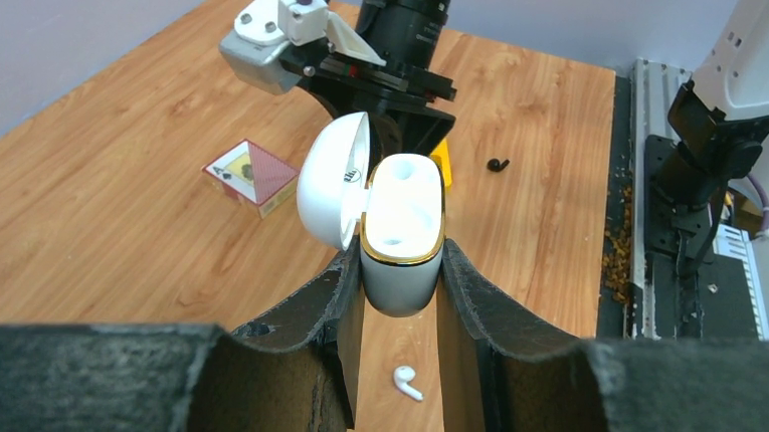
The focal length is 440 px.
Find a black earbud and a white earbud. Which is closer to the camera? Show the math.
Black earbud: pixel (495, 166), depth ≈ 53.4 cm
White earbud: pixel (403, 374), depth ≈ 36.5 cm
Compare the depths: 36.5 < 53.4
Answer: white earbud
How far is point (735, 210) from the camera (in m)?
0.525
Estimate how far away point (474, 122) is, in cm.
59.8
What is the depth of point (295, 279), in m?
0.424
